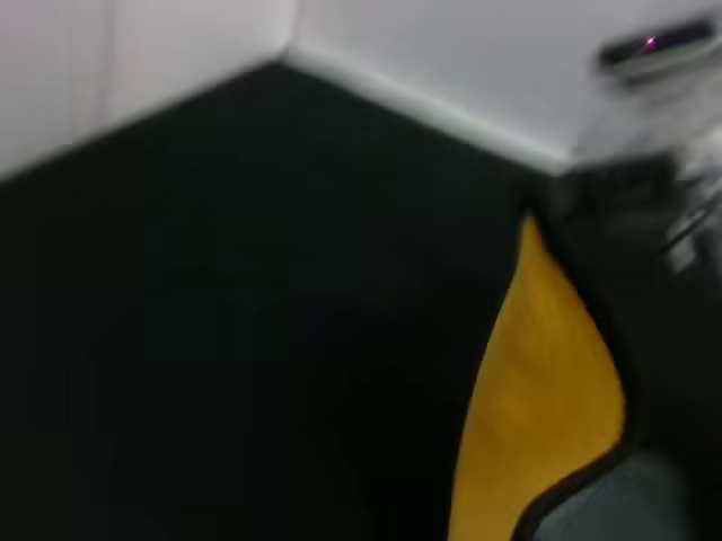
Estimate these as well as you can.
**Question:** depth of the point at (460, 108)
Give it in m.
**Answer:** 0.98

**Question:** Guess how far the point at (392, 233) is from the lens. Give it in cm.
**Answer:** 72

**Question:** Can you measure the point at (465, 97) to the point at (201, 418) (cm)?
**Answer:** 67

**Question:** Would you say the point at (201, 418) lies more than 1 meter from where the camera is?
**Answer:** No

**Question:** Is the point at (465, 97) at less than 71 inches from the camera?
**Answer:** Yes

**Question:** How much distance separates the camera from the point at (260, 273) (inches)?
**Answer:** 23

